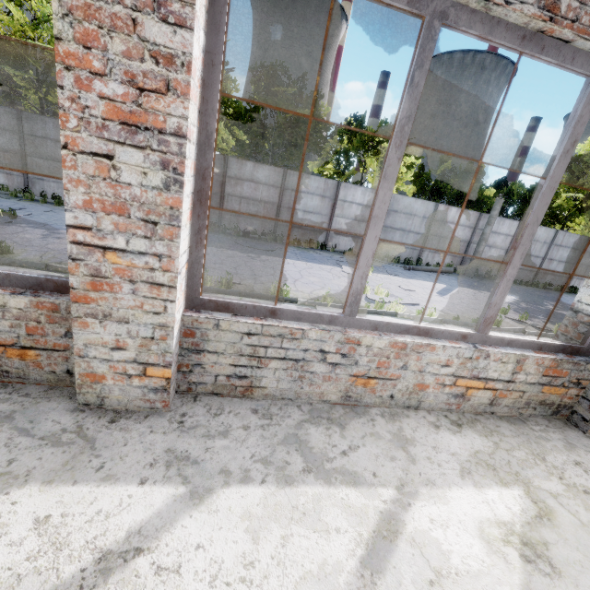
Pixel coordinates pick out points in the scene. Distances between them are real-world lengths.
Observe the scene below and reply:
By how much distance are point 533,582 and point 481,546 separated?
0.25 meters

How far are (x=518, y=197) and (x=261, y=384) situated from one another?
26.3 metres

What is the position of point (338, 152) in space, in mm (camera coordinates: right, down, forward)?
(3150, -10245, 21219)

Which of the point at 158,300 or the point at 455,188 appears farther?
the point at 455,188

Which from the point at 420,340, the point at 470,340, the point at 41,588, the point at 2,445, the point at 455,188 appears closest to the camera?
the point at 41,588

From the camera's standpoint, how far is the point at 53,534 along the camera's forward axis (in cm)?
136

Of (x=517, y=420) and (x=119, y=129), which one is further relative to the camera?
(x=517, y=420)

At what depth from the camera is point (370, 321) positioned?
2.47 meters

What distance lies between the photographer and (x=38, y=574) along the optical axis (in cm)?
123

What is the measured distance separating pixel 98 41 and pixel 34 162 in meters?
17.7

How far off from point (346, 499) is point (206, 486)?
0.84 m

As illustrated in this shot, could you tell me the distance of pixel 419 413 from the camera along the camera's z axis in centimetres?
272

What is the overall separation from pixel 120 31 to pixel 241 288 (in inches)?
280

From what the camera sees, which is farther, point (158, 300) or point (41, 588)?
point (158, 300)

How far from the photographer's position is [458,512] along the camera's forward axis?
6.13 feet

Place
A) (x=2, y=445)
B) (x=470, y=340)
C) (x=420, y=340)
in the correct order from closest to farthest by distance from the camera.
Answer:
(x=2, y=445) < (x=420, y=340) < (x=470, y=340)

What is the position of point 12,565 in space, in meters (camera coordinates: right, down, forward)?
(-1.18, 1.13, 1.24)

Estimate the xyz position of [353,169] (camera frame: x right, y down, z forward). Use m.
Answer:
(4.01, -8.61, 20.19)

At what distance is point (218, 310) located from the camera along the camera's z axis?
2256 mm

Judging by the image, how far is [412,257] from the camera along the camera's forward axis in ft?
56.7

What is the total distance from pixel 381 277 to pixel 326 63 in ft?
271

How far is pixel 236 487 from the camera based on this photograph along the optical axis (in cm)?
174

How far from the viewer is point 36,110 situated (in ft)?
58.4
